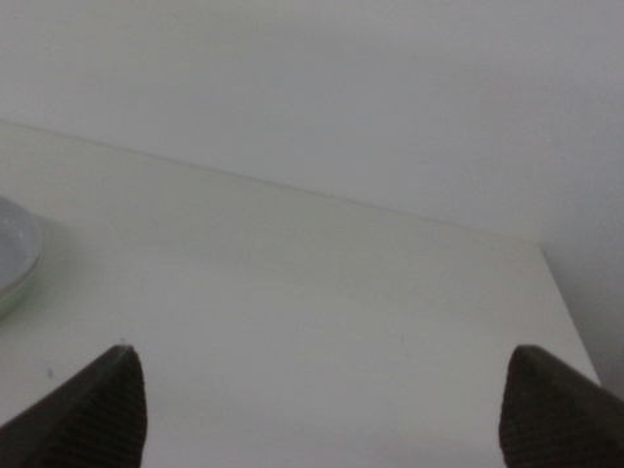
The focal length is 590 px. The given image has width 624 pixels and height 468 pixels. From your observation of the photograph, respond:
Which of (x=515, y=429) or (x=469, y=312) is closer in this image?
(x=515, y=429)

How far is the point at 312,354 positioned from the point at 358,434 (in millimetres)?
74

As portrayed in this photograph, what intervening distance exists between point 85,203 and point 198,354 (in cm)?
23.0

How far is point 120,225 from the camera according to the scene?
0.517m

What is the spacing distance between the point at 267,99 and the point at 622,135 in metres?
0.358

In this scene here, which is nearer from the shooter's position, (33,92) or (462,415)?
(462,415)

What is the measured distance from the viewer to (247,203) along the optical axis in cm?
61.2

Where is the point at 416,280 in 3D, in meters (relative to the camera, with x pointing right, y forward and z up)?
(0.095, 0.542, -0.042)

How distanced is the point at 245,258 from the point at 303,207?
5.34 inches

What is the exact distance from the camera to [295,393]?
0.378m

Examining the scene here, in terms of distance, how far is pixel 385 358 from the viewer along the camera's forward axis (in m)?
0.429

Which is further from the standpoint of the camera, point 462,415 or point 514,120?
point 514,120

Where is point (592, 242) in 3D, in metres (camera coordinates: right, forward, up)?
(0.303, 0.655, -0.009)

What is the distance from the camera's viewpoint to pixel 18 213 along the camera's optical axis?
1.512 ft

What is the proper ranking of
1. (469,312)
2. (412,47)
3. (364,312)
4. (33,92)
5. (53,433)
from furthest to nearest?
1. (33,92)
2. (412,47)
3. (469,312)
4. (364,312)
5. (53,433)

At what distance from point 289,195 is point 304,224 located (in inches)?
2.57

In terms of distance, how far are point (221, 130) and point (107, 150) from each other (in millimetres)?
134

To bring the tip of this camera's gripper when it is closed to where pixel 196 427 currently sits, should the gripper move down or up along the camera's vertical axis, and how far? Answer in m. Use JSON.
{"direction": "down", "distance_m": 0.078}

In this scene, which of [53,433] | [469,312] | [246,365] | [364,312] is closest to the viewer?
[53,433]

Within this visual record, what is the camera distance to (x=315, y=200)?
2.132 feet

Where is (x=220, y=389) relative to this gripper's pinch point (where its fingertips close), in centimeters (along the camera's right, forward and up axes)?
(-5.9, 24.7, -6.5)

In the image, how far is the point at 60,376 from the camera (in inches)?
13.68

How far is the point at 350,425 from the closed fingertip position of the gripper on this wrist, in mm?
259

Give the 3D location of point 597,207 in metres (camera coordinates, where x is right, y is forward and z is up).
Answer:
(0.300, 0.637, 0.028)

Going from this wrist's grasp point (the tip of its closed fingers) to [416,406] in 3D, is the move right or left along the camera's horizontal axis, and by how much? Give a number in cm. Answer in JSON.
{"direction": "right", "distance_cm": 6.7}

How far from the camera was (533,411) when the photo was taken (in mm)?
107

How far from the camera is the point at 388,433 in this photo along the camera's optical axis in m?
0.364
